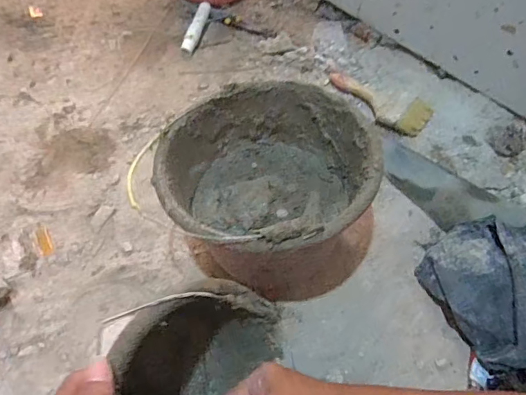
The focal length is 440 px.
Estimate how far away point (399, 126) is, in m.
0.83
